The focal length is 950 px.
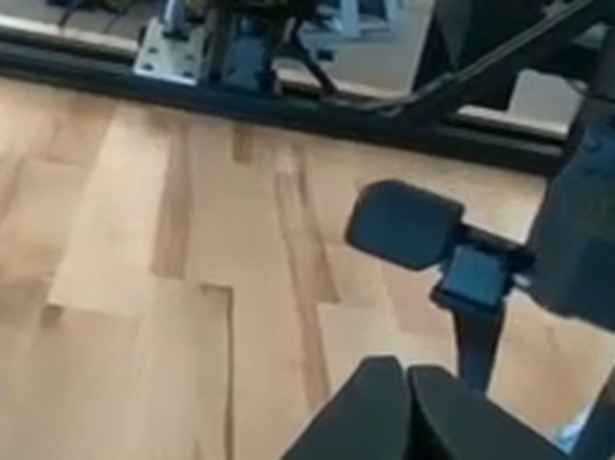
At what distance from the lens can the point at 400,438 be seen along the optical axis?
8.4 cm

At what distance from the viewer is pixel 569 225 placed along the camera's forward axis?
10.04 inches

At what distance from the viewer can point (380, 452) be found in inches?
3.16

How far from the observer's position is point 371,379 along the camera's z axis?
10.2cm

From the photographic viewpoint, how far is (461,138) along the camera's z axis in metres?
0.526

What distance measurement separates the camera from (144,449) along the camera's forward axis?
0.271m

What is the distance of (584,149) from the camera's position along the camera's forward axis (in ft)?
0.842
